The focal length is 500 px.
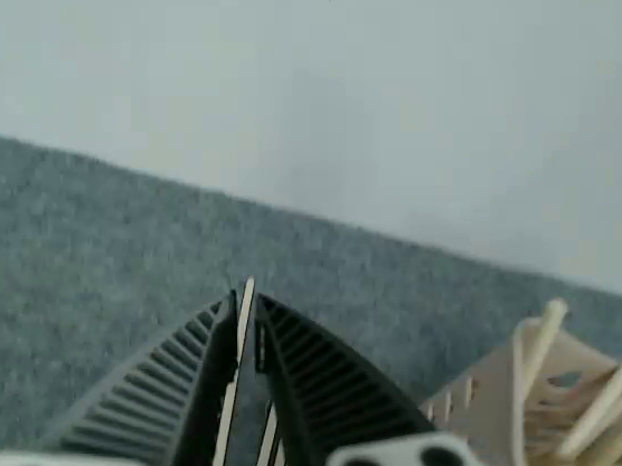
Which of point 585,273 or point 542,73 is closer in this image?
point 542,73

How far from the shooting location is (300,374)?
9.6 centimetres

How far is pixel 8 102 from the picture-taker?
0.38 m

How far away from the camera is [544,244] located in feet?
1.55

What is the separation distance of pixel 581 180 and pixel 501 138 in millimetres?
83

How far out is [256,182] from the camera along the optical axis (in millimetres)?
429

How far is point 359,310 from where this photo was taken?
383 millimetres

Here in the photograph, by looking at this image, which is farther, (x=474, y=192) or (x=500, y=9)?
(x=474, y=192)

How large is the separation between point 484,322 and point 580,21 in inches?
8.99

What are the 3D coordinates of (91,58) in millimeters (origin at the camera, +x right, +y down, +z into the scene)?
(-157, -124, 353)

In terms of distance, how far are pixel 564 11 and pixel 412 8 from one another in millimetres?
92

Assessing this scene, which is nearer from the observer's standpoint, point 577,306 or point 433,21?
point 433,21

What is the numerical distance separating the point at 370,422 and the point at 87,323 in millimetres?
269

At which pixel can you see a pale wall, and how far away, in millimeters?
[382,87], 364 millimeters

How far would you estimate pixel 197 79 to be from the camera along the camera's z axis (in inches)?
14.34

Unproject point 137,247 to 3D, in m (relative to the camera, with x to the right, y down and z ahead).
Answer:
(-0.124, 0.010, 0.356)

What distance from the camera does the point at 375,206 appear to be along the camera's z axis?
444mm

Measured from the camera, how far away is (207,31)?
1.104 feet
